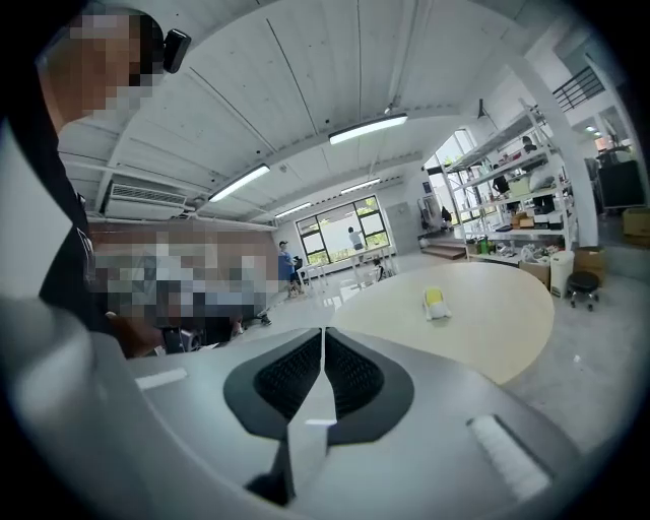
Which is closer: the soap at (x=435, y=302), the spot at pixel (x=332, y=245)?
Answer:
The soap at (x=435, y=302).
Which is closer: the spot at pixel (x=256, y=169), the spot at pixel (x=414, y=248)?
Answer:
The spot at pixel (x=256, y=169).
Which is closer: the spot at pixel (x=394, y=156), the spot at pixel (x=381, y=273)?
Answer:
The spot at pixel (x=381, y=273).
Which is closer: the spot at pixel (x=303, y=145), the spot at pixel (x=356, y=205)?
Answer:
The spot at pixel (x=303, y=145).
